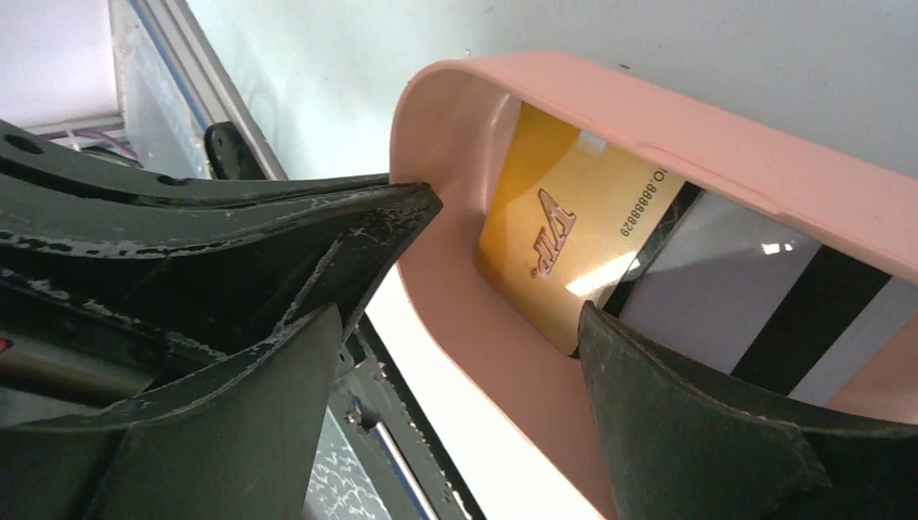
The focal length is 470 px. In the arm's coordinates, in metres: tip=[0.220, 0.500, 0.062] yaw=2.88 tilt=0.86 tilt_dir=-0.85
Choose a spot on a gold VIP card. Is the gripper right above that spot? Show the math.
Gold VIP card: at (585, 197)
Spot straight below the gripper: (516, 280)
Error right in the picture ≈ 0.024 m
Error up in the picture ≈ 0.038 m
Picture right, in the arm's axes = (cos(yaw), sin(yaw)) = (cos(2.88), sin(2.88)) = (-0.966, 0.259)
Picture up, in the arm's axes = (-sin(yaw), cos(yaw)) = (-0.259, -0.966)
Move = error right × picture right + error up × picture up = 0.024 × (-0.966, 0.259) + 0.038 × (-0.259, -0.966) = (-0.033, -0.030) m
Goal = tip + move = (0.220, 0.500) + (-0.033, -0.030) = (0.187, 0.470) m
Length of the move = √((-0.033)² + (-0.030)²) = 0.045 m
Lined up (within 0.02 m)? 0.045 ≥ 0.02, so no
